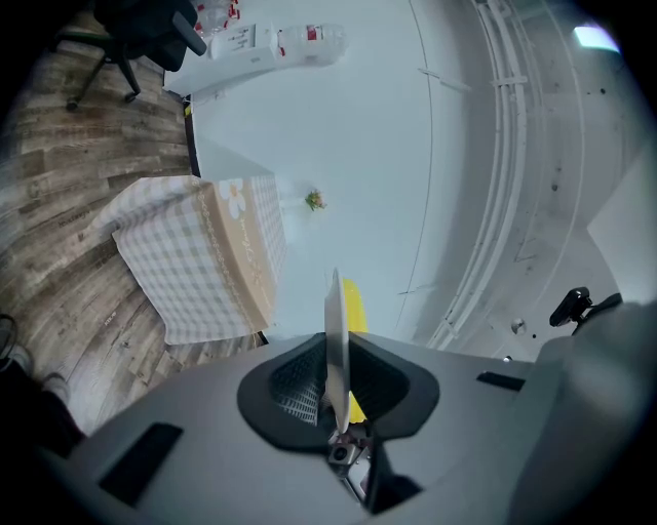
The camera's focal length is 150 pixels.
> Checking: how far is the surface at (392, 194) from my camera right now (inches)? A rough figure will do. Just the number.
42
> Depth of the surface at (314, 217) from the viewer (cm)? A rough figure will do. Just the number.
114
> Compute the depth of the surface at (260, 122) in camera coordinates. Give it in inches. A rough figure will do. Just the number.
33
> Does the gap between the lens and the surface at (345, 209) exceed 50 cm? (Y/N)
Y
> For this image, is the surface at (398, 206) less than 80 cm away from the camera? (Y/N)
N
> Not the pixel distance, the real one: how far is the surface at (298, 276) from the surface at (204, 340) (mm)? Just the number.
857
